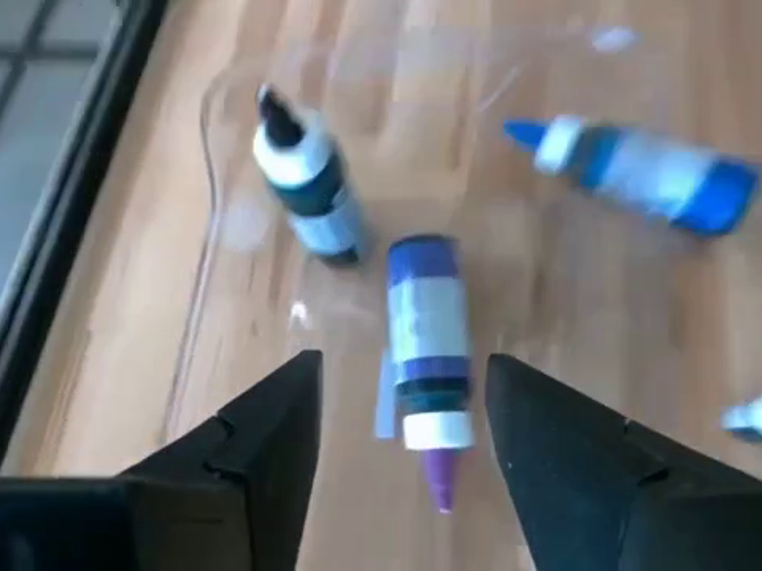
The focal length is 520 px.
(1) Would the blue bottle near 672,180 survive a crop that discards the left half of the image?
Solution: Yes.
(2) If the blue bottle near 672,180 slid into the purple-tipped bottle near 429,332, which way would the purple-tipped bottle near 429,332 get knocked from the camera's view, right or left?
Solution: Left.
